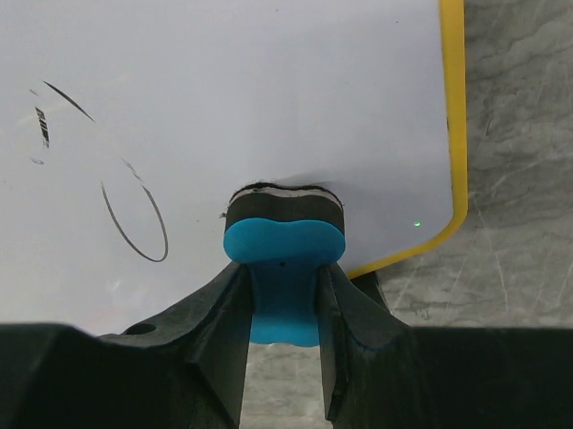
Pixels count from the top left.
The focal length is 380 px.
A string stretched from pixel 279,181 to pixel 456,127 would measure 0.06m.
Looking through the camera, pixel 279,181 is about 0.12m away.
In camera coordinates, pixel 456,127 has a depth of 0.12m.
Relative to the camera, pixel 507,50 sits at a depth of 0.15m.
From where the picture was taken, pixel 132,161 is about 0.11m away.
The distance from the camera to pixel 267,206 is 0.11m.
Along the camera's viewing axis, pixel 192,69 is 0.10m out.
